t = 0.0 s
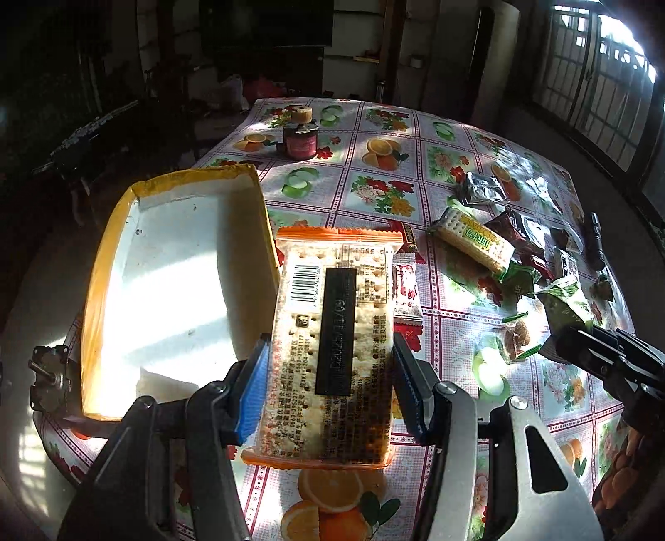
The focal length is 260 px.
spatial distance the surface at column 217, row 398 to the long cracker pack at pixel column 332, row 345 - 53 mm.
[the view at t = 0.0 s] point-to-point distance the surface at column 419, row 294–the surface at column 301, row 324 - 169 mm.
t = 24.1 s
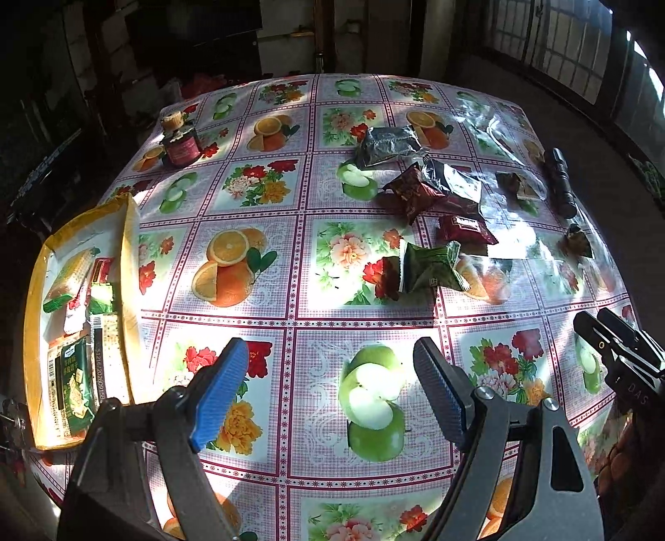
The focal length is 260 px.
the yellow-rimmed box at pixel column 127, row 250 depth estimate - 202 mm.
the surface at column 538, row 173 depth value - 305 mm.
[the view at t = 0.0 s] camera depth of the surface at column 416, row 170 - 396 mm.
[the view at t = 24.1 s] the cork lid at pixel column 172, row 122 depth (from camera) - 267 mm.
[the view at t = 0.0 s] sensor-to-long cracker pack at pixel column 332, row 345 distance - 106 mm.
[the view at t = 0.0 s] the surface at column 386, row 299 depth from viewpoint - 117 mm.
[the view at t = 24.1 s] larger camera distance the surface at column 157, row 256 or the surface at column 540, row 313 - The surface at column 157, row 256.
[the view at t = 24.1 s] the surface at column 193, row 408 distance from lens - 64 mm.
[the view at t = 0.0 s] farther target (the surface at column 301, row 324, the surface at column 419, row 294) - The surface at column 419, row 294.
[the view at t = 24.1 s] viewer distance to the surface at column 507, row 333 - 184 mm.
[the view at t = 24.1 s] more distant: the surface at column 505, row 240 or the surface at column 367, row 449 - The surface at column 505, row 240.
